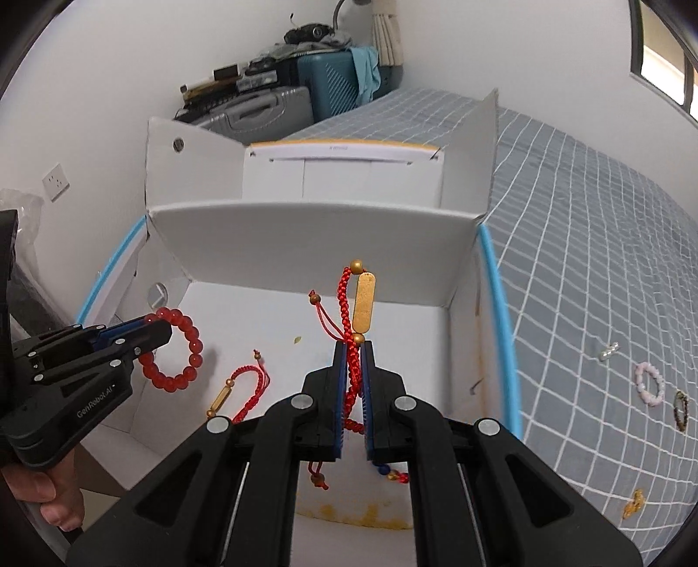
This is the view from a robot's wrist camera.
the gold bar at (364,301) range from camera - 12.7 cm
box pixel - (314,244)
